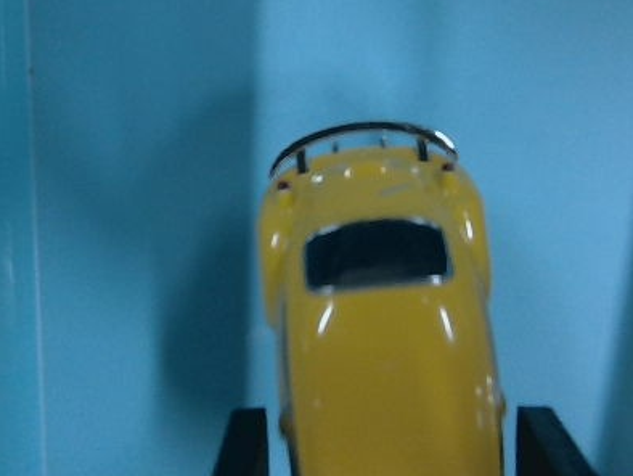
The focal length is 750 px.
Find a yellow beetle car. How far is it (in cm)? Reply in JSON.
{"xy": [375, 264], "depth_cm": 12.8}
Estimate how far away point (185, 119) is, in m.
0.197
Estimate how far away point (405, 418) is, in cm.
12.3
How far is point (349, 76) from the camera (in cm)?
19.1
